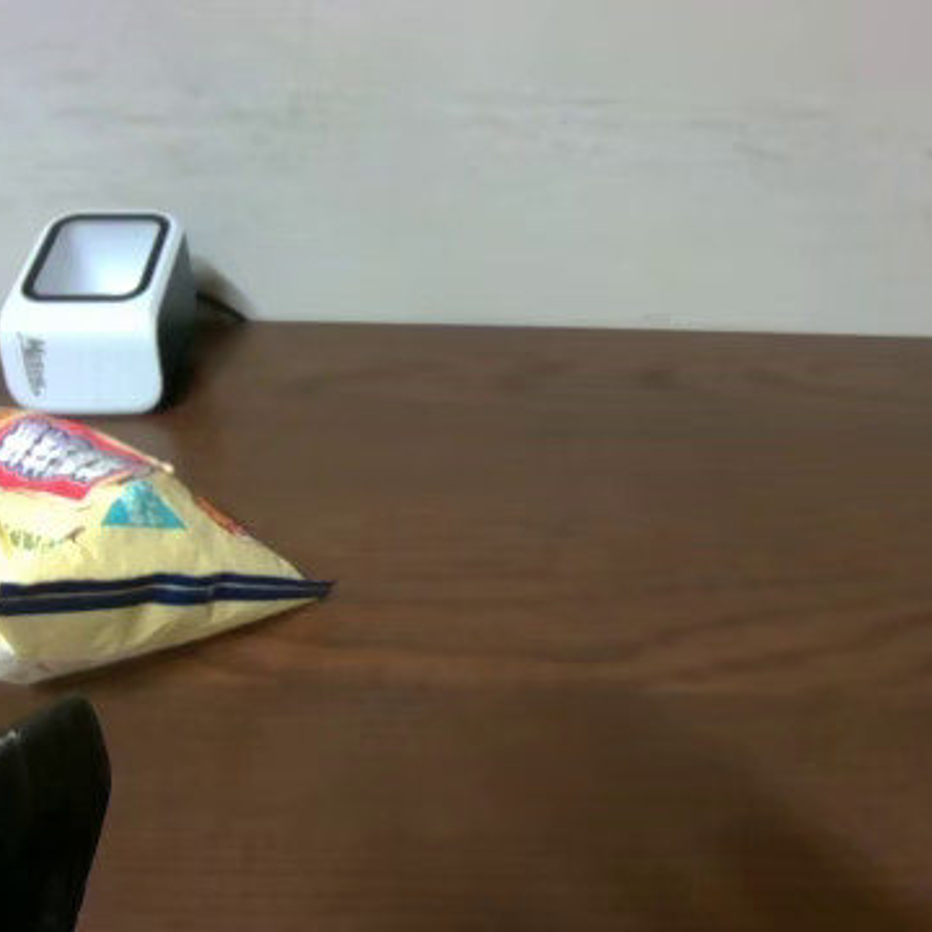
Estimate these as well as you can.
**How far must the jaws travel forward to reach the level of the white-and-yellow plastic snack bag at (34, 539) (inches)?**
7.5 inches

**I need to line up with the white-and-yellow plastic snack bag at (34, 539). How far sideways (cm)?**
Left: 17.7 centimeters

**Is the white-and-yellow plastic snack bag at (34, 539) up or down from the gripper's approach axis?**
Down

